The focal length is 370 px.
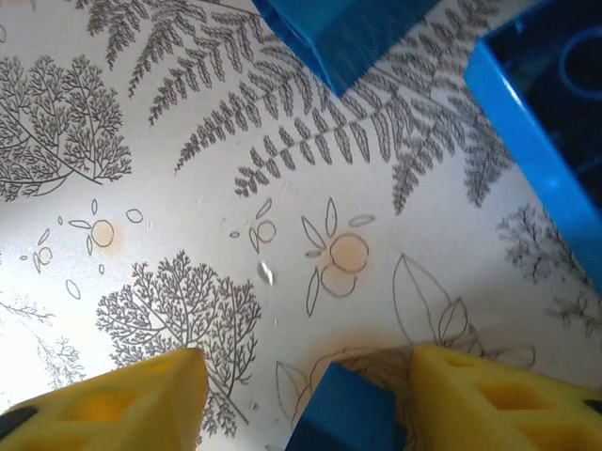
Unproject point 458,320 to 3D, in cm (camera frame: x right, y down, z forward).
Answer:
(3.9, 2.4, 9.2)

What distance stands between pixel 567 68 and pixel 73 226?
0.143 meters

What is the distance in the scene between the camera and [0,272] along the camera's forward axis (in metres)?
0.132

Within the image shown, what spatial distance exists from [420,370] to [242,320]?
51 mm

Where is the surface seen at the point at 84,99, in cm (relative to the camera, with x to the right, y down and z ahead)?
(-7.5, -4.3, 12.4)

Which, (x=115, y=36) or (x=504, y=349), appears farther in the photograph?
(x=115, y=36)

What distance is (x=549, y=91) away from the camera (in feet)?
0.233

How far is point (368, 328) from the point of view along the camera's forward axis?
98 millimetres

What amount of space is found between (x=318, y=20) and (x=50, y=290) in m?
0.123

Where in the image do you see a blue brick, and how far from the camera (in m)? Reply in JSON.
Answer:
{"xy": [349, 417], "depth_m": 0.077}

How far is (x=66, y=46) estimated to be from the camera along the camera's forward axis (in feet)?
0.414

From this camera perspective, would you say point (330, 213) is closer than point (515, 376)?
No

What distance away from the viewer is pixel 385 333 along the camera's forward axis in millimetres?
97

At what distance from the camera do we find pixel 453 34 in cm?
9.3

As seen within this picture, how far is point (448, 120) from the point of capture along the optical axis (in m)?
0.094

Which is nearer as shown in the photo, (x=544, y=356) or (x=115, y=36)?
(x=544, y=356)

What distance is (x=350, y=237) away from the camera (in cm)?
9.9
